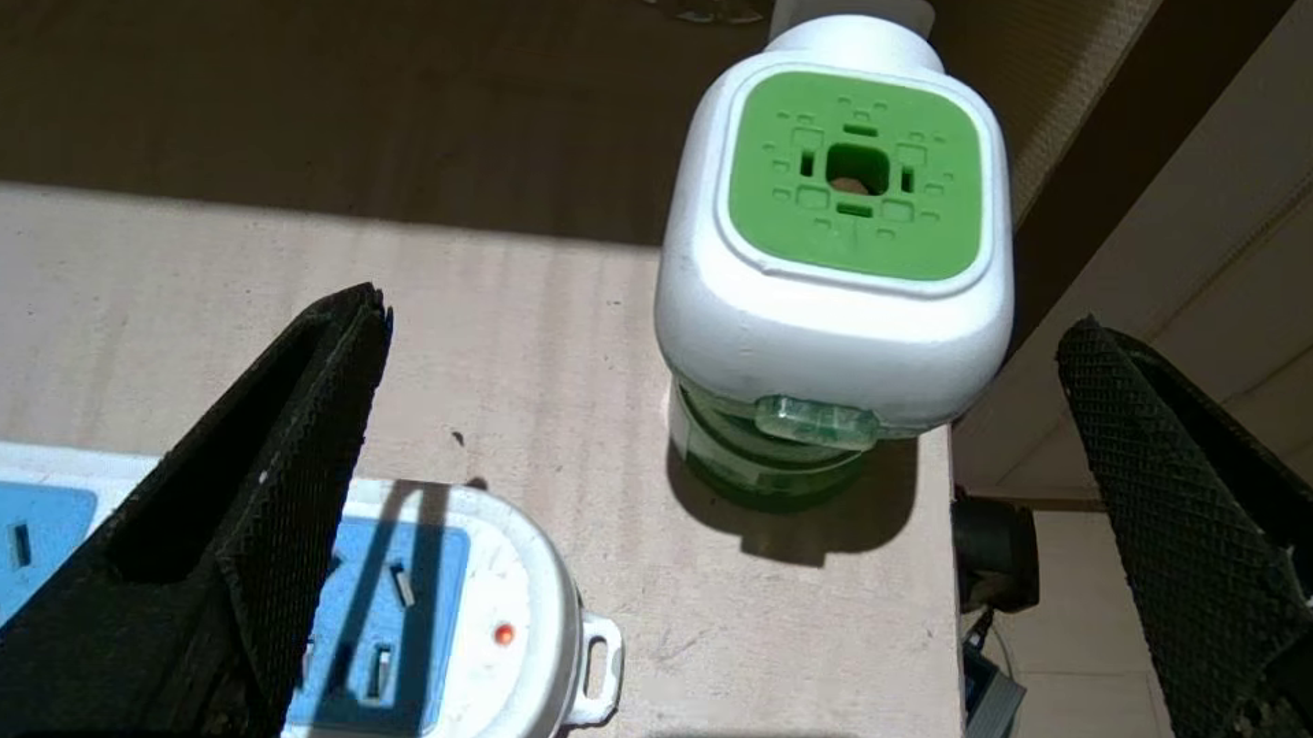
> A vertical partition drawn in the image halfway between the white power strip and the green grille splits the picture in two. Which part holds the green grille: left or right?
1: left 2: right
2
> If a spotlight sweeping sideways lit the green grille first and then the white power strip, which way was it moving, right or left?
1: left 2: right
1
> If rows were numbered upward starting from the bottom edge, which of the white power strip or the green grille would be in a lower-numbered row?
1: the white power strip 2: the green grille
1
